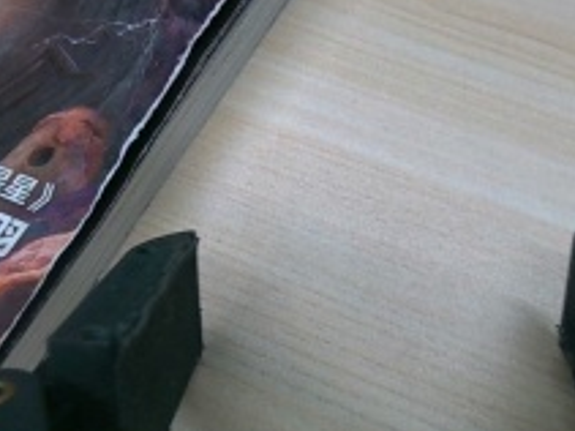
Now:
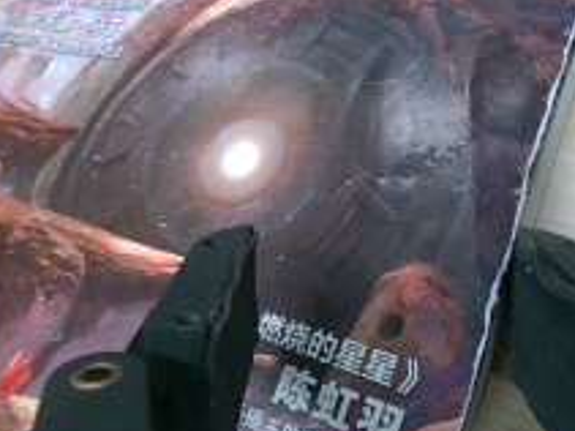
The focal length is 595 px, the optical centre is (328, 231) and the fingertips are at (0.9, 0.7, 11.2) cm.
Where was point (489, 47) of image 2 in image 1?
out of view
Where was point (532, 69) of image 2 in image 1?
out of view
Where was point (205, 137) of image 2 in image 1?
out of view
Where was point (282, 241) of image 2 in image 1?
out of view
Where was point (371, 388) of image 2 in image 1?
[5, 206]
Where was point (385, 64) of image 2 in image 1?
out of view
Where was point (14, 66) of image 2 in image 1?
out of view
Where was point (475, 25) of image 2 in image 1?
out of view
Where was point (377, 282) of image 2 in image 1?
[41, 120]
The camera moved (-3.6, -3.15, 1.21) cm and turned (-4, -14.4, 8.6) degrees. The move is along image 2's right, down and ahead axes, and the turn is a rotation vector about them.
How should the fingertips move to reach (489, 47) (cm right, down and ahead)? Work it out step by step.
Same point in image 1: out of view, so can't triangulate
Depth ≈ 11.1 cm
Right of the camera = (x - centre x) × depth / focal length = (489 - 328) × 11.1 / 595 = 3.0 cm
Down from the camera = (y - centre y) × depth / focal length = (47 - 231) × 11.1 / 595 = -3.4 cm
Offset = (right, down, depth) - fingertips = (3.0, -3.4, 11.1) - (0.9, 0.7, 11.2) = (2.1, -4.1, -0.1) cm
Would closing now pinch that exact spot? no
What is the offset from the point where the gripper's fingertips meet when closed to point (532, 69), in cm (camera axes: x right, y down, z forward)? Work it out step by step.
Same point in image 1: out of view, so can't triangulate
Depth ≈ 10.3 cm
Right of the camera = (x - centre x) × depth / focal length = (532 - 328) × 10.3 / 595 = 3.5 cm
Down from the camera = (y - centre y) × depth / focal length = (69 - 231) × 10.3 / 595 = -2.8 cm
Offset = (right, down, depth) - fingertips = (3.5, -2.8, 10.3) - (0.9, 0.7, 11.2) = (2.6, -3.5, -0.9) cm
Would closing now pinch that exact spot? no
